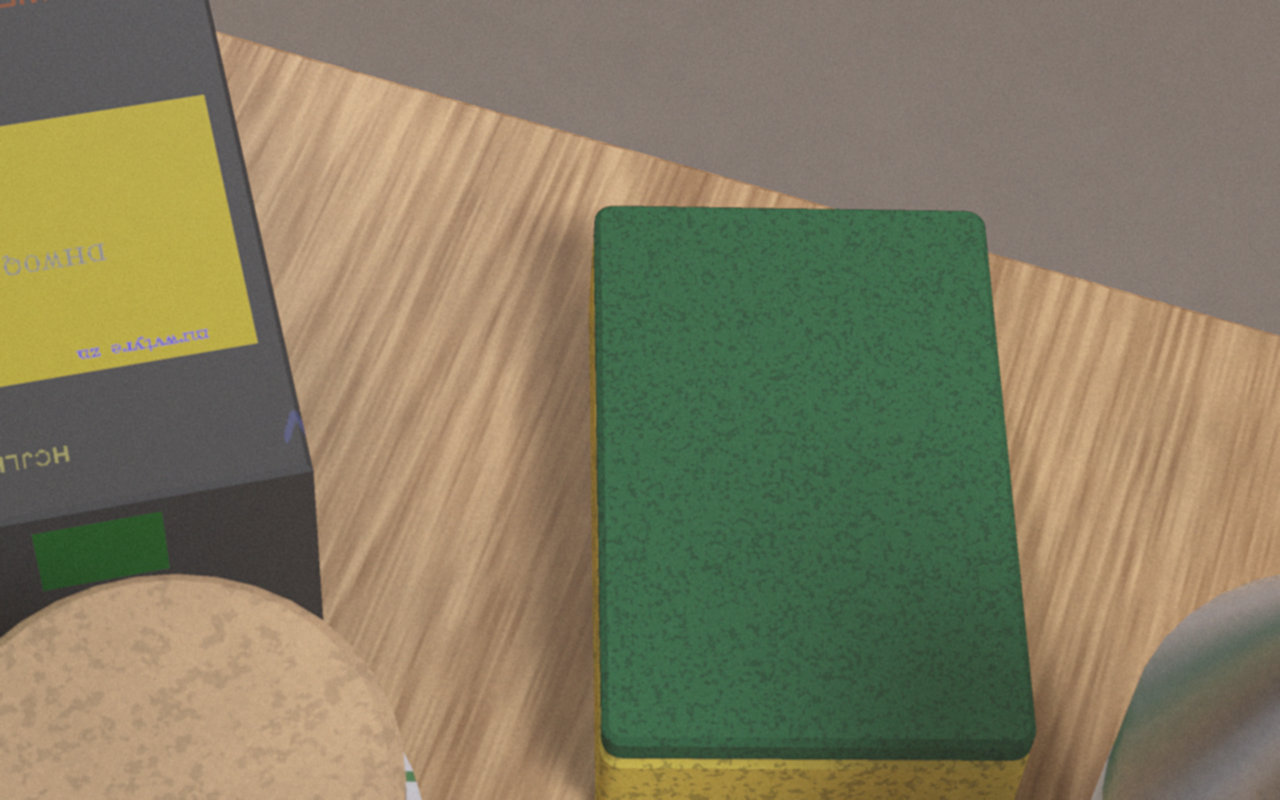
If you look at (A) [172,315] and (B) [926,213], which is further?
(B) [926,213]

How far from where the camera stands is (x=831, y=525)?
1.557ft

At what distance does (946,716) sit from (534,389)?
0.100 meters

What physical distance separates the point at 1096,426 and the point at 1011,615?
6.3cm

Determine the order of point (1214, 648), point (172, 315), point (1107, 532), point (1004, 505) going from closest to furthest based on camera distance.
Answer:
point (1214, 648) < point (172, 315) < point (1004, 505) < point (1107, 532)

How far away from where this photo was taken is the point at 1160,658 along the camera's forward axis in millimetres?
370

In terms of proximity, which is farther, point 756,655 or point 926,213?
point 926,213

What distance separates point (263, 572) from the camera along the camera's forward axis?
1.464ft

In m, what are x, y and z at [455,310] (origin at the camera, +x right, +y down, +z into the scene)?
(-0.031, -0.015, 0.527)

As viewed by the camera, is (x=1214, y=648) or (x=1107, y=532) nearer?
(x=1214, y=648)

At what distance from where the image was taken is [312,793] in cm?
36.2

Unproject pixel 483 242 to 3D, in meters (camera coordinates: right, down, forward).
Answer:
(-0.027, -0.027, 0.535)

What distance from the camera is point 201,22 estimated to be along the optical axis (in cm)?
46.9

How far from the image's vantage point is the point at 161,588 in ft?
1.233

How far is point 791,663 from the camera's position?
46.1 centimetres

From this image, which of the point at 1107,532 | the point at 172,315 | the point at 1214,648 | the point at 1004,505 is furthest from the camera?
the point at 1107,532

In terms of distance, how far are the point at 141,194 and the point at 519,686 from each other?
0.099m

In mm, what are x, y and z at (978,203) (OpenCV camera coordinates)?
(148, -86, 1360)

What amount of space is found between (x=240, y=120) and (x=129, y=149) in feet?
0.304

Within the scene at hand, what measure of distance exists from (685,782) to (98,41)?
0.141m

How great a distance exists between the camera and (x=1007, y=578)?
0.471 meters

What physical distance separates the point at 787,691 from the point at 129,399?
10.5 cm

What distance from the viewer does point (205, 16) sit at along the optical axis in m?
0.470
